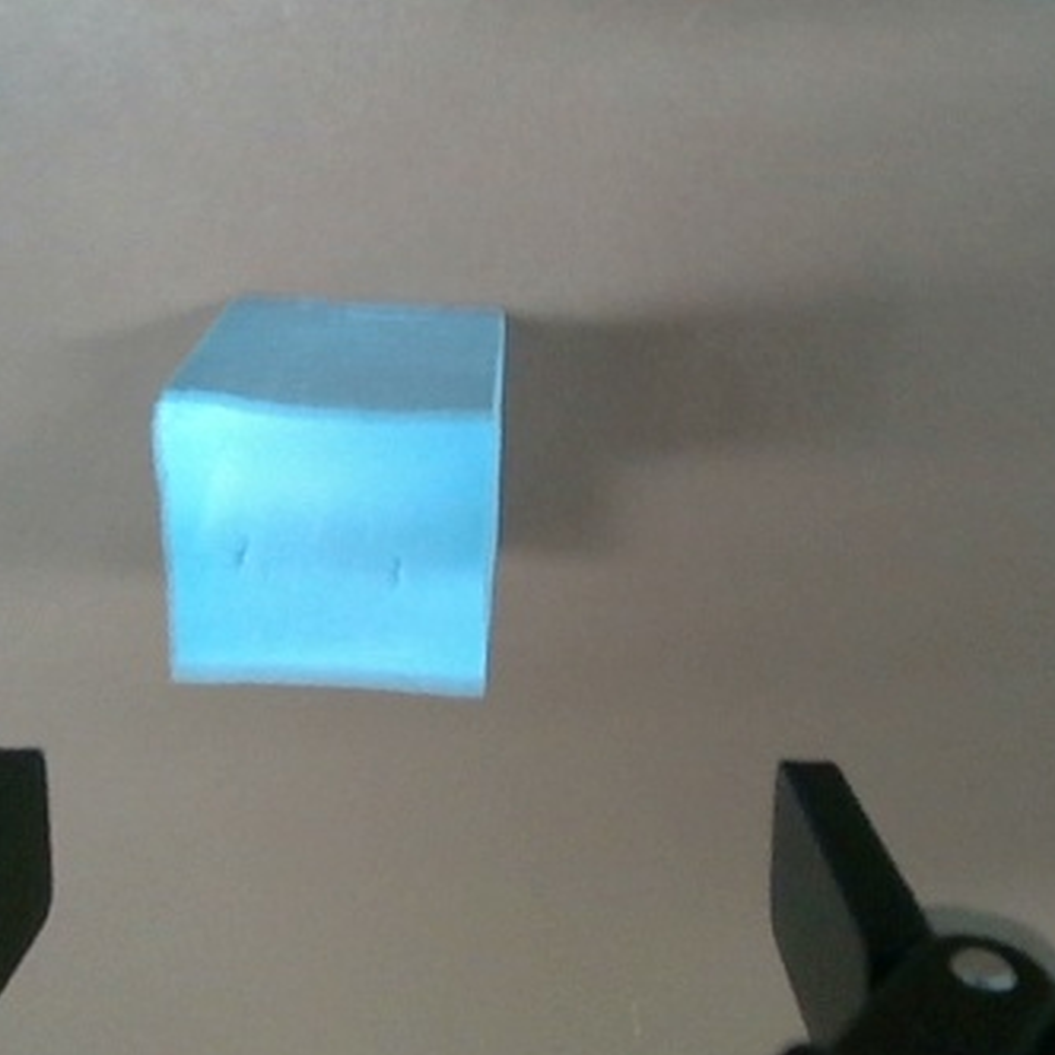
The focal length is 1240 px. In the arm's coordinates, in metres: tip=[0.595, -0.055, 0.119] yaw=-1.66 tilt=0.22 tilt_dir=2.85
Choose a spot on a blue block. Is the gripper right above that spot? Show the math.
Blue block: at (332, 500)
Going straight down, the gripper lands at: (447, 604)
Error right in the image ≈ -0.020 m
Error up in the image ≈ 0.020 m
Image right, in the arm's axes = (cos(yaw), sin(yaw)) = (cos(-1.66), sin(-1.66)) = (-0.089, -0.996)
Image up, in the arm's axes = (-sin(yaw), cos(yaw)) = (0.996, -0.089)
Move = error right × image right + error up × image up = -0.020 × (-0.089, -0.996) + 0.020 × (0.996, -0.089) = (0.022, 0.018) m
Goal = tip + move = (0.595, -0.055) + (0.022, 0.018) = (0.617, -0.037) m
Length of the move = √(0.022² + 0.018²) = 0.028 m
Lined up (within 0.02 m)? 0.028 ≥ 0.02, so no
